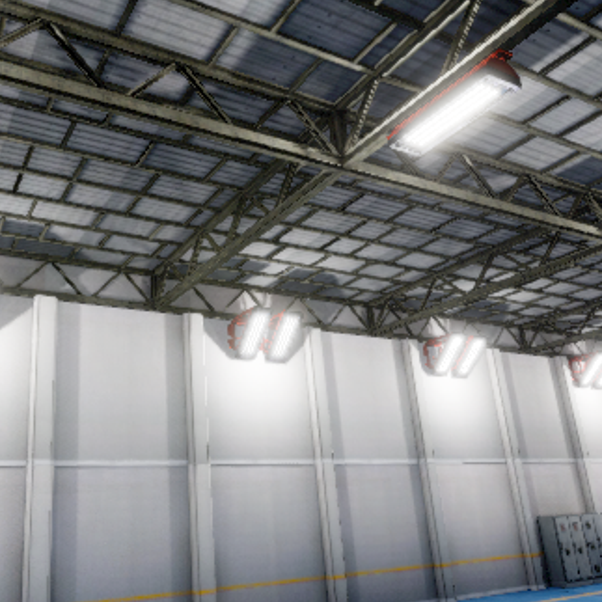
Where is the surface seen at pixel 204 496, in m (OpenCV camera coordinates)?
(-2.48, 4.88, 14.39)

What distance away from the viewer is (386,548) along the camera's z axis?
17.6 m

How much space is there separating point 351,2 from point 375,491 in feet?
45.0

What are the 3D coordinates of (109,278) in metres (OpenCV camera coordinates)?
(-5.08, -0.57, 14.97)

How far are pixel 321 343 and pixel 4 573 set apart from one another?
34.7 feet

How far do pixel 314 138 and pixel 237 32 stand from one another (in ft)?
9.21

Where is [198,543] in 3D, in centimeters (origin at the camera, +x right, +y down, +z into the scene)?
(-254, 587, 1393)

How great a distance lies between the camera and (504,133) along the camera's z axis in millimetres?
11693

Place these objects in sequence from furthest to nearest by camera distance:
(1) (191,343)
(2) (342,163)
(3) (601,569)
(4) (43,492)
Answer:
(3) (601,569) → (1) (191,343) → (4) (43,492) → (2) (342,163)

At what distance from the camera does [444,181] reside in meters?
13.0

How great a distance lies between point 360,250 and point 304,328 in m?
3.40

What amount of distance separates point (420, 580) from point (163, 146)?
14458 mm

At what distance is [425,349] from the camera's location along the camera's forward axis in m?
21.2

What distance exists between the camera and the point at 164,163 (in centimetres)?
1103

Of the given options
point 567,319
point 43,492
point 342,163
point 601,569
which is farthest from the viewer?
point 567,319

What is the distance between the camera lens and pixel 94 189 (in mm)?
11538

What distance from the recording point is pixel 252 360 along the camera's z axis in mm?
16813

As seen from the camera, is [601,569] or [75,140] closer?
[75,140]

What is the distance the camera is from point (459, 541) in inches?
762

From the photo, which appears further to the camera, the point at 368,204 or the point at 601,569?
the point at 601,569

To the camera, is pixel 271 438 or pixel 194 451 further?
pixel 271 438

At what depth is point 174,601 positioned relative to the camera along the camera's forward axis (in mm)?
13357

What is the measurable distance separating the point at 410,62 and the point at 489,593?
652 inches
